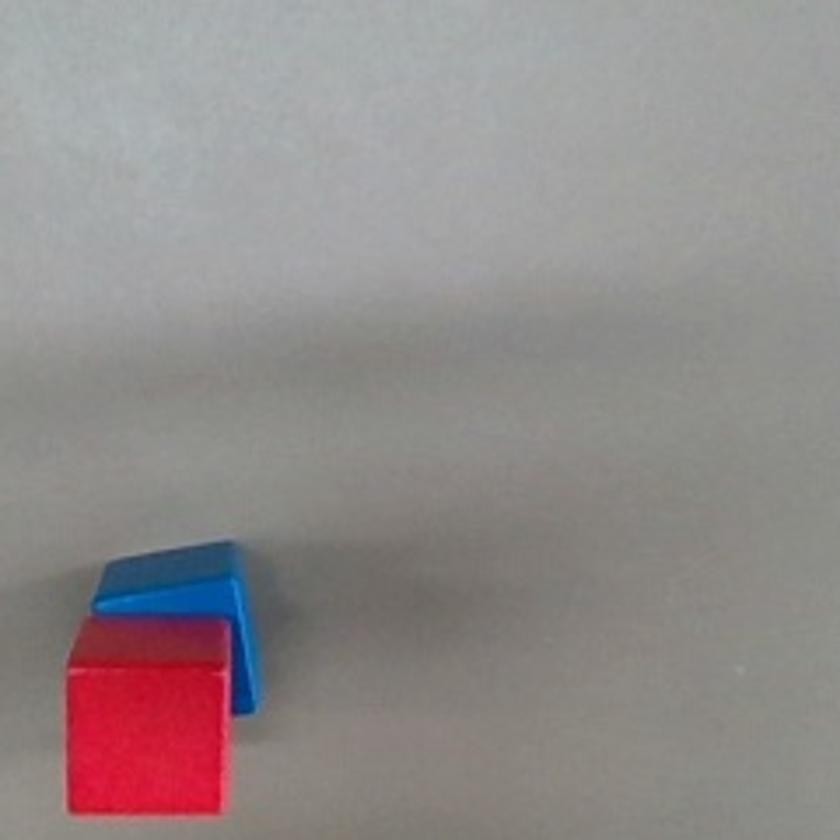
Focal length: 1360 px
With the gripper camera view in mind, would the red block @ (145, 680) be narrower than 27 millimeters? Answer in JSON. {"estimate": false}
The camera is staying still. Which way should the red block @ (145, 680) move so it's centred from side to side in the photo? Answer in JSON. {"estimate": "right"}
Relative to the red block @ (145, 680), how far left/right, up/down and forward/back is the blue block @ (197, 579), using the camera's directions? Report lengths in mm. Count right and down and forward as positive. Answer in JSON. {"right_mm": 12, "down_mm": -25, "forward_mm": 53}
